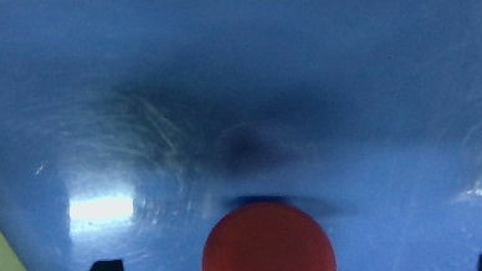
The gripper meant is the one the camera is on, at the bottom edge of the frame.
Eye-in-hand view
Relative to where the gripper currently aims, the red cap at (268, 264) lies 0.8 cm to the left and 0.1 cm up.
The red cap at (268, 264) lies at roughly 16.0 cm from the camera.
